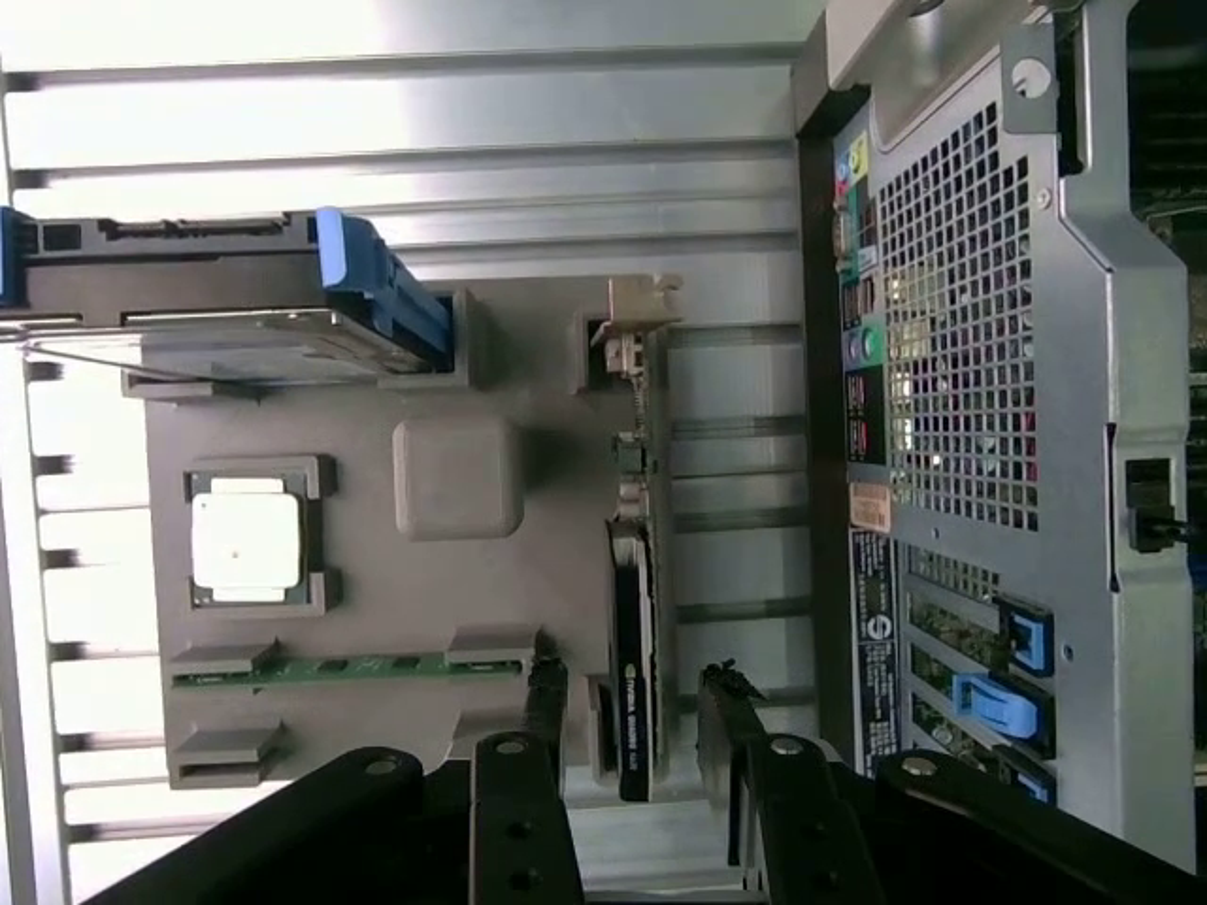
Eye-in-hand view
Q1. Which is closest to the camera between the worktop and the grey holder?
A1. The grey holder.

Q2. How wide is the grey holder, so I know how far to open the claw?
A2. 0.03 metres.

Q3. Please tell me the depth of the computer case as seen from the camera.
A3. 0.20 metres.

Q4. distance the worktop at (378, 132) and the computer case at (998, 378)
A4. 0.26 metres.

